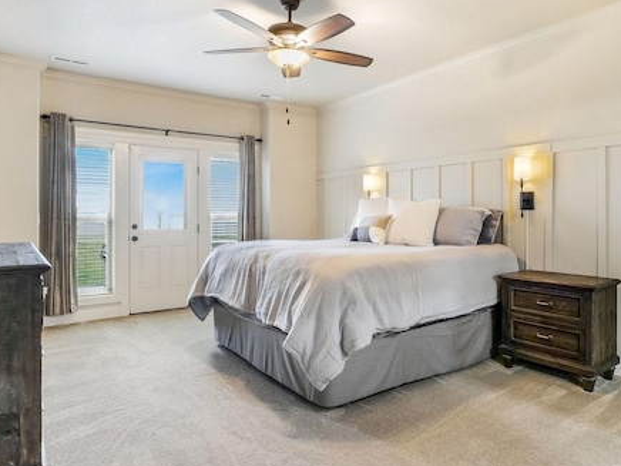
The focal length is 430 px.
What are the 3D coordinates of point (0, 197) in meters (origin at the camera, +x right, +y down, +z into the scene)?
(-3.03, -0.35, 4.63)

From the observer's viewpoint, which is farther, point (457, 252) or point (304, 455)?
point (457, 252)

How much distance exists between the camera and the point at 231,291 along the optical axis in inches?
136

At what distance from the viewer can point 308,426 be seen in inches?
96.9

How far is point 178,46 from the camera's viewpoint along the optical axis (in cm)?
417

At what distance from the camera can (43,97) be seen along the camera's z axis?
16.5 ft

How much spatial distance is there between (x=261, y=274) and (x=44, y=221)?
313cm

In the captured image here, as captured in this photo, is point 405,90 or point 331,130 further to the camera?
point 331,130

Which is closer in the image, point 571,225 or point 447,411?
point 447,411

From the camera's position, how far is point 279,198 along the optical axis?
6.23 meters

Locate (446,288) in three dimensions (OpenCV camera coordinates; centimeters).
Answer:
(99, 40, 305)

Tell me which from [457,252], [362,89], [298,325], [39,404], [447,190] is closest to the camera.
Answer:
[39,404]

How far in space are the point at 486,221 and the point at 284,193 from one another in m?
3.21

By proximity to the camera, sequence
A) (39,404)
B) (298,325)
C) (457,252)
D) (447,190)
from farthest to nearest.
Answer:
(447,190) → (457,252) → (298,325) → (39,404)

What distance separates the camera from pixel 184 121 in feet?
19.1

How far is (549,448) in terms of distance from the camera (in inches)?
82.5

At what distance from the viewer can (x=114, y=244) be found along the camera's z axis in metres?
5.44

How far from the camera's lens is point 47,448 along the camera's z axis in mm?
2371

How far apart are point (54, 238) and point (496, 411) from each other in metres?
4.66

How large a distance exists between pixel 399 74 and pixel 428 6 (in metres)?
1.62

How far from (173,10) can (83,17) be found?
0.79 meters

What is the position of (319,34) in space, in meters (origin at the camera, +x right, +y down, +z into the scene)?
(0.07, -1.34, 2.93)

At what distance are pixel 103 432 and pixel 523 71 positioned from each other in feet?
13.4
